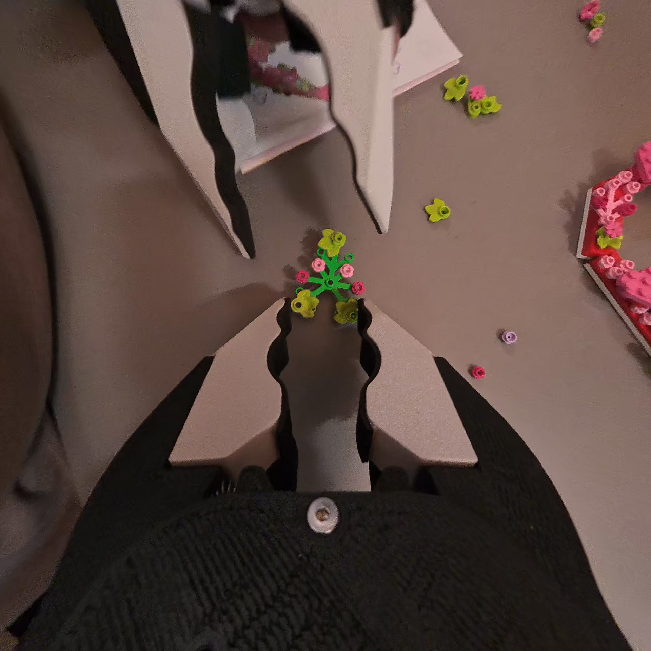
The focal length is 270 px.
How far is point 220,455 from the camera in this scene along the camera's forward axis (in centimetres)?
6.4

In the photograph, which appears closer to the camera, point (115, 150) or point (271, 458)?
point (271, 458)

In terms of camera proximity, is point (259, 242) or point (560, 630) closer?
point (560, 630)

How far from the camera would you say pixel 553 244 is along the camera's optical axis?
0.574 ft

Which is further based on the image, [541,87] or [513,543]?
[541,87]

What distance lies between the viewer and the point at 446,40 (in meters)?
0.19

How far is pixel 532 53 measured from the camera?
192 mm

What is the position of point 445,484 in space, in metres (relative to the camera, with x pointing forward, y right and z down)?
(0.058, 0.026, 0.034)

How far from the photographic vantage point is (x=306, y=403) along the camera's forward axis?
0.527ft

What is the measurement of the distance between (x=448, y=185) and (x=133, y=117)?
0.698 feet

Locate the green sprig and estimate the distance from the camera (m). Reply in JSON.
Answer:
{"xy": [329, 278], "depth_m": 0.153}

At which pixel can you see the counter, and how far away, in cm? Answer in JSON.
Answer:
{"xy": [543, 398], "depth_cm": 16.3}

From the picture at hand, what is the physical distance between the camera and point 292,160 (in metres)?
0.18

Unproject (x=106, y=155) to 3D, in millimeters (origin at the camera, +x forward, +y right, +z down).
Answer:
(177, -142, -111)

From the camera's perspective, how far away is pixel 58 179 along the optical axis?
175mm

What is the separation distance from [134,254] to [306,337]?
0.389ft

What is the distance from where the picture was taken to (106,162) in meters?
0.18

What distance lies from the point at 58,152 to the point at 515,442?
0.927 ft

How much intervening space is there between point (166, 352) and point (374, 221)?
13.9cm
